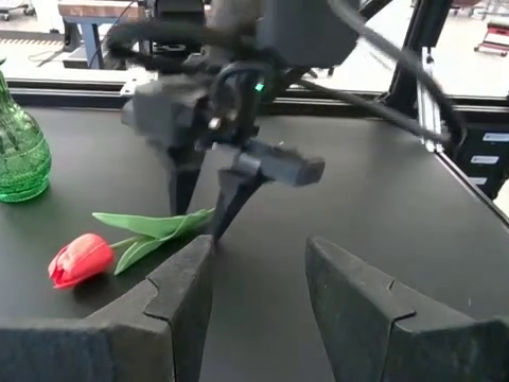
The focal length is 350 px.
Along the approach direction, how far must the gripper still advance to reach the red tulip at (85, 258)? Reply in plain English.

Roughly 12.3 cm.

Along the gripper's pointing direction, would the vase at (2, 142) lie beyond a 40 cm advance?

no

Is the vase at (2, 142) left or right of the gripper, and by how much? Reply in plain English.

I'd say 22.2 cm to the left.

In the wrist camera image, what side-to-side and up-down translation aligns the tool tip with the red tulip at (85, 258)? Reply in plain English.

The offset is 11.8 cm to the left and 7.5 cm down.

